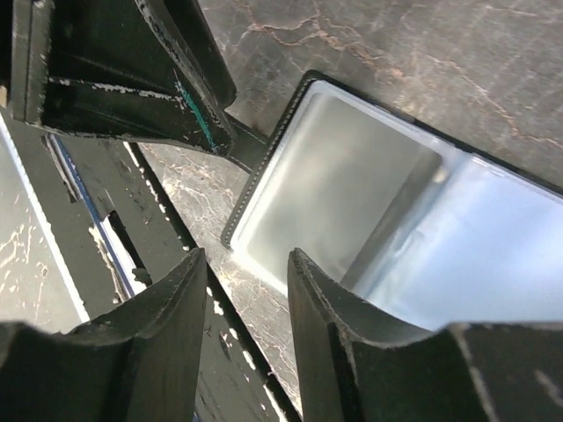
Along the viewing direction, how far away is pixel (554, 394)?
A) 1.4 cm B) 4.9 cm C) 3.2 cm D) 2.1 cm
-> C) 3.2 cm
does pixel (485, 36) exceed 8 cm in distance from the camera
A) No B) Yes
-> B) Yes
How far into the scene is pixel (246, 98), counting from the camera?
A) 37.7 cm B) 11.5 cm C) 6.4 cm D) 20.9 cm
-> D) 20.9 cm
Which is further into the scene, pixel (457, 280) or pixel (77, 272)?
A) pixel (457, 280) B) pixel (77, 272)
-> B) pixel (77, 272)
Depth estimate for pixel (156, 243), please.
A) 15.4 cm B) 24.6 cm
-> B) 24.6 cm
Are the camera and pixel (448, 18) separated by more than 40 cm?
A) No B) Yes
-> A) No
